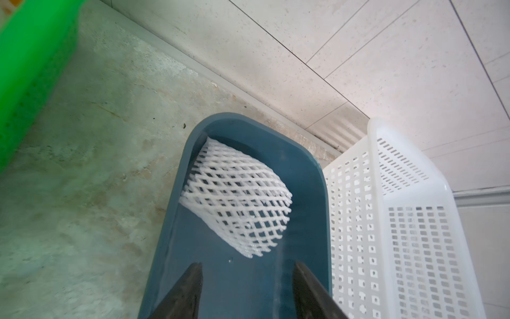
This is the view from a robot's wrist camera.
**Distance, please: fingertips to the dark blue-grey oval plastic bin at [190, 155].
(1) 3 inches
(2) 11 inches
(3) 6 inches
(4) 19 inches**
(1) 3 inches

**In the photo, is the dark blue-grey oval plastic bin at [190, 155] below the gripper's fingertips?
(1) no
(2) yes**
(1) no

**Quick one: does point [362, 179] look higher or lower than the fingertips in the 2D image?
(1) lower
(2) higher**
(2) higher

